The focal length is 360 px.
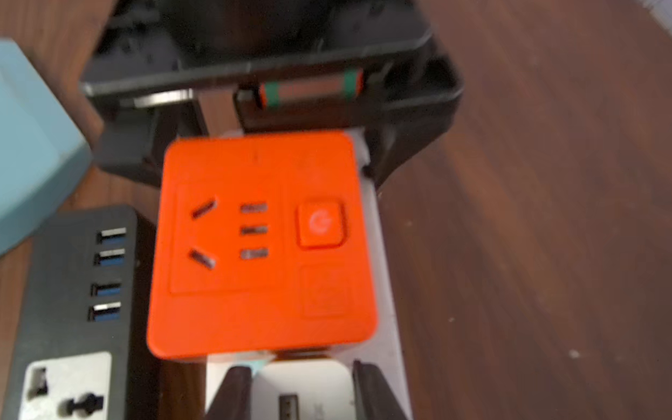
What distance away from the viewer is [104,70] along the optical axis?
0.317 feet

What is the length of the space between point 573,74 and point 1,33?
40.9cm

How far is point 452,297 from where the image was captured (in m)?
0.198

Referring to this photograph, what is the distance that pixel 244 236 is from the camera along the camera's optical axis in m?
0.094

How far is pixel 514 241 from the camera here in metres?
0.214

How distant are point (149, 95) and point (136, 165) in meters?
0.024

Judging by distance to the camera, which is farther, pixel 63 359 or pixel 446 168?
pixel 446 168

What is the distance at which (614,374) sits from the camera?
19.3cm

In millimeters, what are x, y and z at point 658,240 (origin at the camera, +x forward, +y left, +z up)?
(222, -168, -13)

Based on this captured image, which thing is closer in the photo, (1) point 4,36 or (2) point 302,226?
(2) point 302,226

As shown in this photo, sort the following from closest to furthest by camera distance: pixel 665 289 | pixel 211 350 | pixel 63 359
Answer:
pixel 211 350, pixel 63 359, pixel 665 289

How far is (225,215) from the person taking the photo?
0.095 meters

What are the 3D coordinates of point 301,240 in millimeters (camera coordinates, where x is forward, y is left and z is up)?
(95, 9, -7)

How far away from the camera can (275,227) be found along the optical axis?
0.316 feet

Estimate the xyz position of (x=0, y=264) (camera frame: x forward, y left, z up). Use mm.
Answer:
(173, 181, -28)

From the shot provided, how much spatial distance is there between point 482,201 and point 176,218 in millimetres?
178

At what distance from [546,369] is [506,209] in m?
0.076

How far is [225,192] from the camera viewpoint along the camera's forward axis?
0.097 meters

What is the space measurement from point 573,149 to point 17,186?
317 millimetres

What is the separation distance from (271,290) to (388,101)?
6.3 cm

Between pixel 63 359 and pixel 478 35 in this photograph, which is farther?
pixel 478 35

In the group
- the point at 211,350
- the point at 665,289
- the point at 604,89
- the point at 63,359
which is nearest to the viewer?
the point at 211,350

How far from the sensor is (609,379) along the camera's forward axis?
19.2 cm
